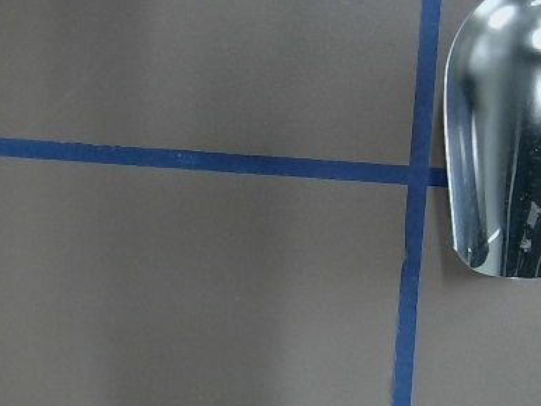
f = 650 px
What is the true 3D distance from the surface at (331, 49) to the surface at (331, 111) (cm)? 3 cm
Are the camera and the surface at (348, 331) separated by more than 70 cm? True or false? false
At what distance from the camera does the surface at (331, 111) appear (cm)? 34 cm
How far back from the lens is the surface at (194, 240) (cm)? 34 cm
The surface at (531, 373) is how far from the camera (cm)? 32 cm
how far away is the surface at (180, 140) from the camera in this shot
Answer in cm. 34 cm
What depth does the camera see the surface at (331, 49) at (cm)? 34 cm
